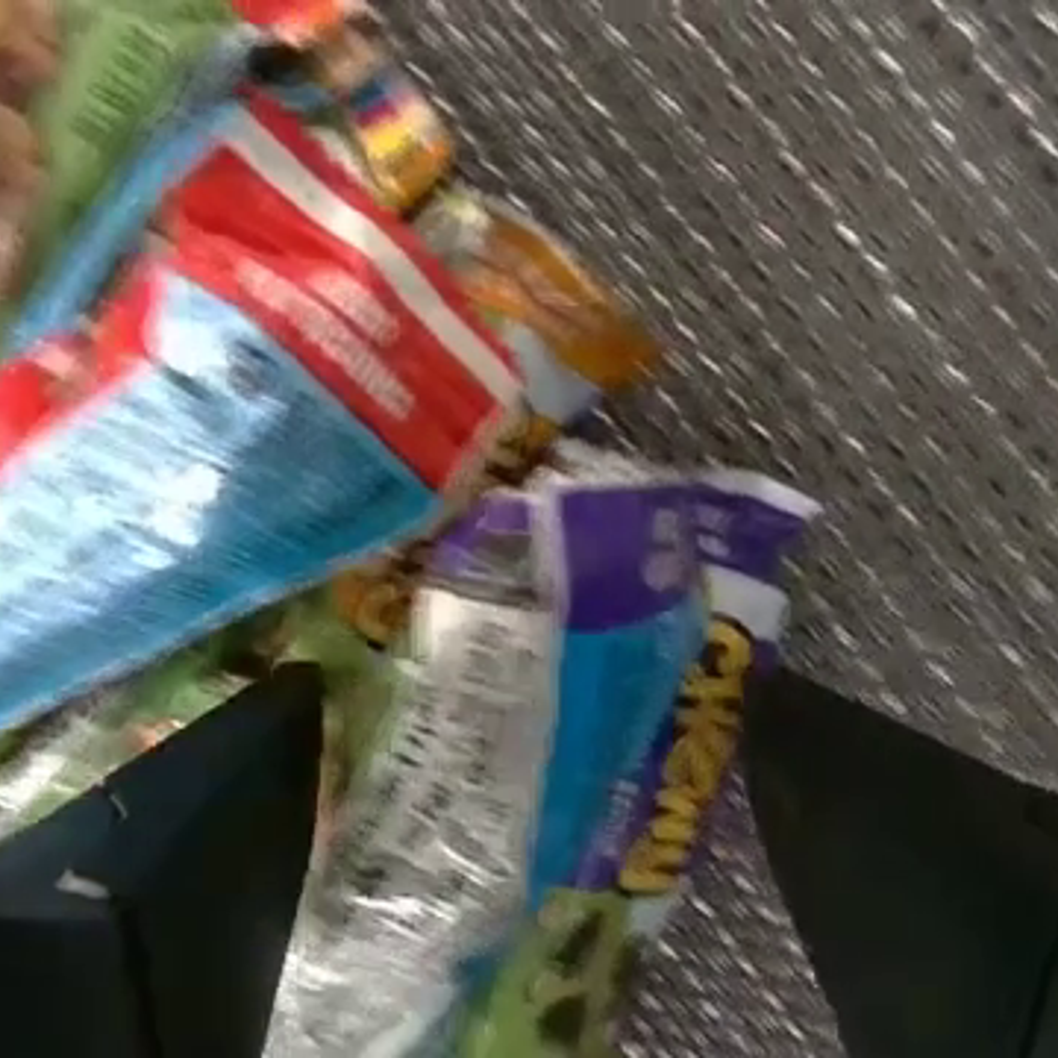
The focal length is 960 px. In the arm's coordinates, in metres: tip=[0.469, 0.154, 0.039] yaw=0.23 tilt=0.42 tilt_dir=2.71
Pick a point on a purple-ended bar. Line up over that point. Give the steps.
Purple-ended bar: at (559, 768)
Where the gripper would land: (534, 704)
Offset right in the picture ≈ 0.007 m
Offset up in the picture ≈ -0.003 m
Picture right, in the arm's axes = (cos(yaw), sin(yaw)) = (cos(0.23), sin(0.23)) = (0.974, 0.228)
Picture up, in the arm's axes = (-sin(yaw), cos(yaw)) = (-0.228, 0.974)
Move = offset right × picture right + offset up × picture up = 0.007 × (0.974, 0.228) + (-0.003) × (-0.228, 0.974) = (0.008, -0.001) m
Target = tip + move = (0.469, 0.154) + (0.008, -0.001) = (0.477, 0.153) m
Distance to move = √(0.008² + (-0.001)²) = 0.008 m
Lined up to begin with (within 0.02 m)? 0.008 < 0.02, so yes
